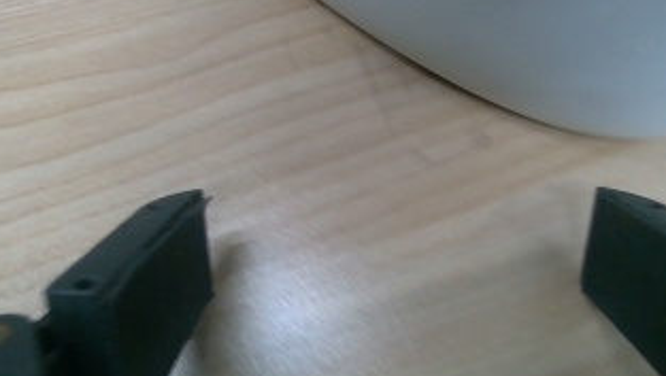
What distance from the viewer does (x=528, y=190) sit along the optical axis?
0.117 m

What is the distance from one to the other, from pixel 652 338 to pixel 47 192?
0.138 m

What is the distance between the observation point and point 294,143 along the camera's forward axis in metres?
0.124

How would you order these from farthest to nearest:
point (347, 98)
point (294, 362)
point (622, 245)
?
1. point (347, 98)
2. point (294, 362)
3. point (622, 245)

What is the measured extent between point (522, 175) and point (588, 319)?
3.8cm

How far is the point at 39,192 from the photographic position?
0.123 m

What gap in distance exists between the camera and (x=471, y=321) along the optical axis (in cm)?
10.6

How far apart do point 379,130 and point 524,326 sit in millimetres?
60

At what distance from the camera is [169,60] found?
13.7cm

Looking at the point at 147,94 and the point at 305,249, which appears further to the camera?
the point at 147,94

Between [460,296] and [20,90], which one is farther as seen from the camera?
[20,90]

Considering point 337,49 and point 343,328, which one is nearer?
point 343,328

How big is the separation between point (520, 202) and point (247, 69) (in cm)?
8.4

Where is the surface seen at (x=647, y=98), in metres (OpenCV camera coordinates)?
(0.077, -0.022, 0.110)

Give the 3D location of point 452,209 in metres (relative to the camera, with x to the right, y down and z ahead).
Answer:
(0.030, 0.005, 0.115)

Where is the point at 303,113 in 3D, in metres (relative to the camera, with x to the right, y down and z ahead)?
(-0.008, -0.021, 0.127)

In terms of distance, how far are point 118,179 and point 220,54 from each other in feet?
0.153

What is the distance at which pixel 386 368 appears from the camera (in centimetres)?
10.2

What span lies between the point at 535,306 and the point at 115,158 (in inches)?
4.45

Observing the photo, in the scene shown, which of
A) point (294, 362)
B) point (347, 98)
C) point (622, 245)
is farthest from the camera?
point (347, 98)

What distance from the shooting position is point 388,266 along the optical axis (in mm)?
109

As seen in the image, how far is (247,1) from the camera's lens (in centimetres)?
14.6

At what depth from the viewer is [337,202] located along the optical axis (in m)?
0.116
